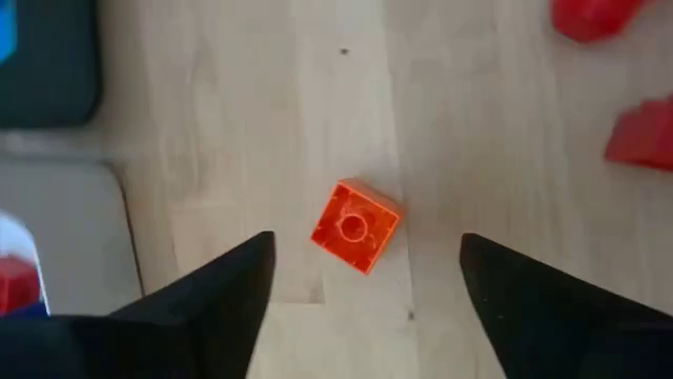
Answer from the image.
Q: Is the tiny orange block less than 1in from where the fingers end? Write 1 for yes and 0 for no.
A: 0
